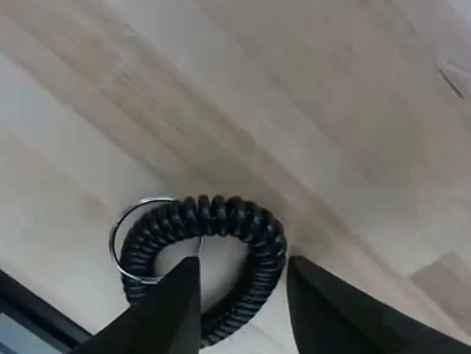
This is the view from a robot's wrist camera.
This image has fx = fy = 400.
To line the gripper up with the black spring keychain near (189,218), it should move 0.7 in to the left and 0.7 in up.
